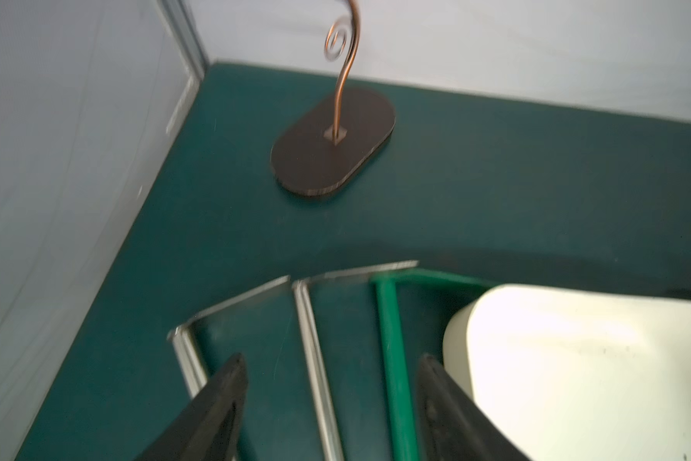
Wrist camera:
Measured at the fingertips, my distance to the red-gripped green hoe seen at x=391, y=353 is 18.9cm.
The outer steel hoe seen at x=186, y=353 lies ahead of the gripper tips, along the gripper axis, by 11.3cm.
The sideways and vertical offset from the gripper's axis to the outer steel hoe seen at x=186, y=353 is 14.3cm left and 13.4cm down.
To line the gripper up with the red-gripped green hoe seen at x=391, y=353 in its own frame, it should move 6.1cm right and 13.6cm down.
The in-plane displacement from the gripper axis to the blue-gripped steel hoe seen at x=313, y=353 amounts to 1.7cm left and 13.7cm down.
